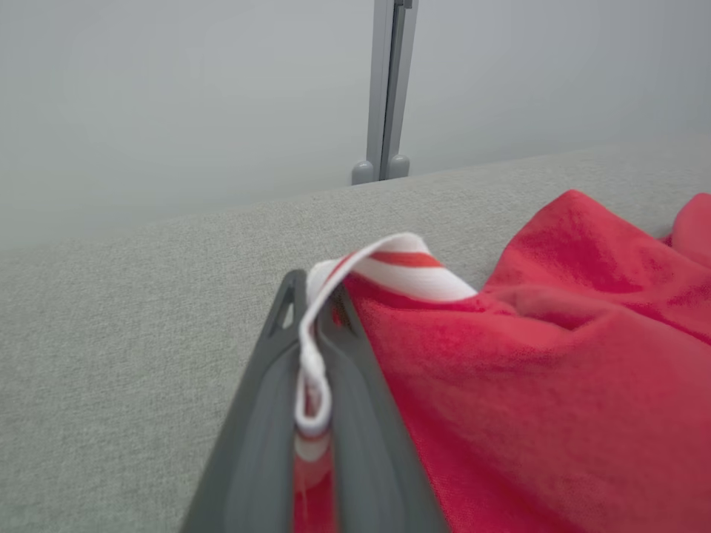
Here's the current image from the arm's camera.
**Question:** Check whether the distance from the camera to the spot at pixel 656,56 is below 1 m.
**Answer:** yes

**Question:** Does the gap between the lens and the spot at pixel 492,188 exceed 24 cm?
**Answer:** yes

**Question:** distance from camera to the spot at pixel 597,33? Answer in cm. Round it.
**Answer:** about 60 cm

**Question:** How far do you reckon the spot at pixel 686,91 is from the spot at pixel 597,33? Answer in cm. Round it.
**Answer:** about 28 cm

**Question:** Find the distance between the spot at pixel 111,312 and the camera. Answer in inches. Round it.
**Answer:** about 9 in

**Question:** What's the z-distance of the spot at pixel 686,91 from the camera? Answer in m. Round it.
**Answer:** about 0.72 m

